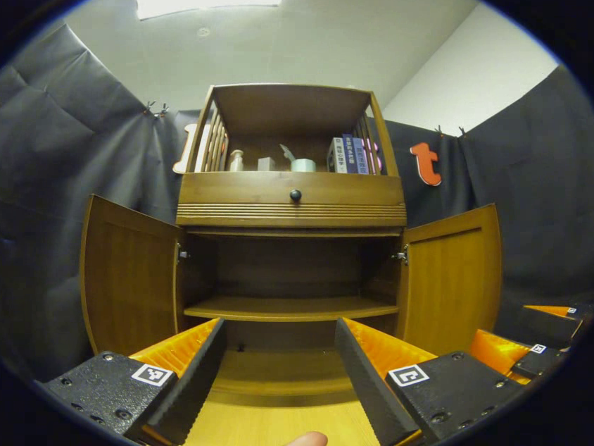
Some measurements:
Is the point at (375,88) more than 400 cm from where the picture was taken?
no
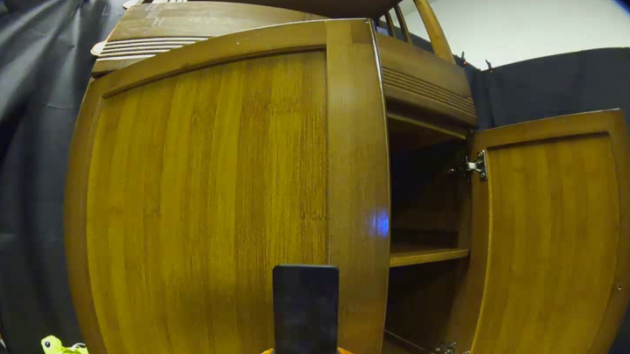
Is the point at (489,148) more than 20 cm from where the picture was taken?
yes
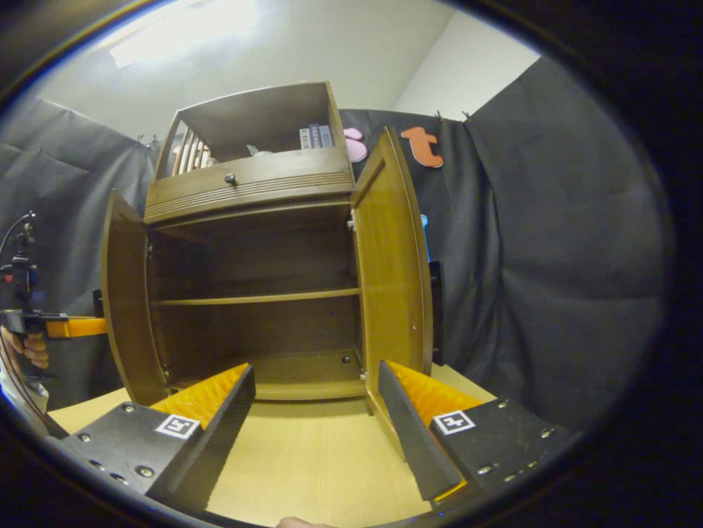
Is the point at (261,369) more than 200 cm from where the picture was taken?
no
